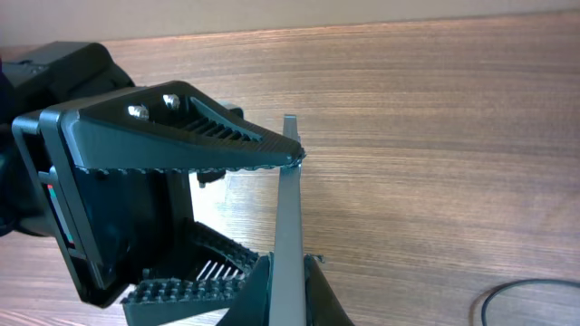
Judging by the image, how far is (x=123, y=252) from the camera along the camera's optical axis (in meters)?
0.134

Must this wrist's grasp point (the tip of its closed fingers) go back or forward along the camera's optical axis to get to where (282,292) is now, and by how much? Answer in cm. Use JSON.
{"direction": "back", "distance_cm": 2.3}

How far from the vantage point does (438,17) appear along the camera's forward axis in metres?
0.481

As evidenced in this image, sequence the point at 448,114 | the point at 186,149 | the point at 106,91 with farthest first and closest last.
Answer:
the point at 448,114 → the point at 106,91 → the point at 186,149

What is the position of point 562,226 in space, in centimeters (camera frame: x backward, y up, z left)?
(-33.6, -7.5, -31.8)

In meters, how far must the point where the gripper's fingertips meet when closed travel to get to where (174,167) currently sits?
0.054

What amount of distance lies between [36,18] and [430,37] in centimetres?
73.8

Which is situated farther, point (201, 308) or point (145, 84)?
point (145, 84)

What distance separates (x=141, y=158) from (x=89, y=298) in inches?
3.27

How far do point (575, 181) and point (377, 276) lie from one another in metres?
0.266

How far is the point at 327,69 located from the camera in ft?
1.581

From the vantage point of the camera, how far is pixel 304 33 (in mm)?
520

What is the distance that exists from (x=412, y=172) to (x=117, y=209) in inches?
14.12

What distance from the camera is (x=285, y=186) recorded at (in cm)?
11.1

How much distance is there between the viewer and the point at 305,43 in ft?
1.679

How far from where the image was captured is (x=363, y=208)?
38.4 centimetres

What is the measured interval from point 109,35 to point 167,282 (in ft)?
2.072

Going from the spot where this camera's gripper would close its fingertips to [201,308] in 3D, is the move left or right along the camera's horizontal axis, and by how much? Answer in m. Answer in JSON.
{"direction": "left", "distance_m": 0.041}

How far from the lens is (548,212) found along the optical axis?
34.4cm

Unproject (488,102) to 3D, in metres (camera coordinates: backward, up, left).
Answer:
(-0.411, 0.084, -0.284)

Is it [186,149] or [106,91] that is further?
[106,91]

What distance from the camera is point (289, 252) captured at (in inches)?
3.30

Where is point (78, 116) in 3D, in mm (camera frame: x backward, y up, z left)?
(-98, 15, 70)

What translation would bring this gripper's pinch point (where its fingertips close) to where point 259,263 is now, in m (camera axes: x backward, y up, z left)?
(0.010, 0.006, 0.008)

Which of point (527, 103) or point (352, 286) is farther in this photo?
point (527, 103)

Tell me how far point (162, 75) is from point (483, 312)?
596mm

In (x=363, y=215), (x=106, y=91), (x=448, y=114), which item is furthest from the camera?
(x=448, y=114)
